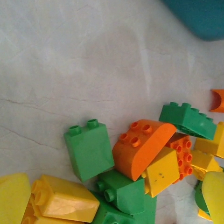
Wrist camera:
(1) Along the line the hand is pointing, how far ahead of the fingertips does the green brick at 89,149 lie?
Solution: The green brick at 89,149: 1.9 in.
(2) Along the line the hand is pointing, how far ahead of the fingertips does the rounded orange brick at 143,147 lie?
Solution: The rounded orange brick at 143,147: 2.2 in.
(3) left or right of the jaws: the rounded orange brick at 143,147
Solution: Right.
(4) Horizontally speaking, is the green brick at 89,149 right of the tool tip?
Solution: no
